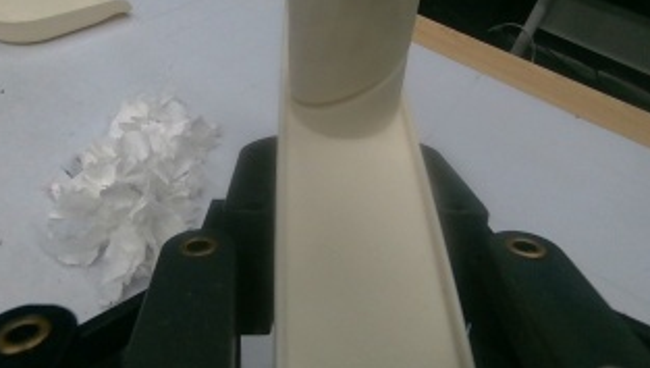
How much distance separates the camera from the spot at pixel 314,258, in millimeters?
The distance from the camera to the spot at pixel 314,258 is 76 mm.
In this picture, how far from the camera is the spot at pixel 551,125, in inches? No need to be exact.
The spot at pixel 551,125 sits 14 in from the camera.
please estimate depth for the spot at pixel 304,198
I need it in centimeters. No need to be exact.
Measured from the camera, the spot at pixel 304,198 is 8 cm away.
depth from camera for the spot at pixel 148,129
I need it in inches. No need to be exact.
Seen from the camera, the spot at pixel 148,129 lies at a depth of 10 in.
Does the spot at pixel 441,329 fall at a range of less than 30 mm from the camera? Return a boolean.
False
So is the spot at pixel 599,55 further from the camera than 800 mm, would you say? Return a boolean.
True
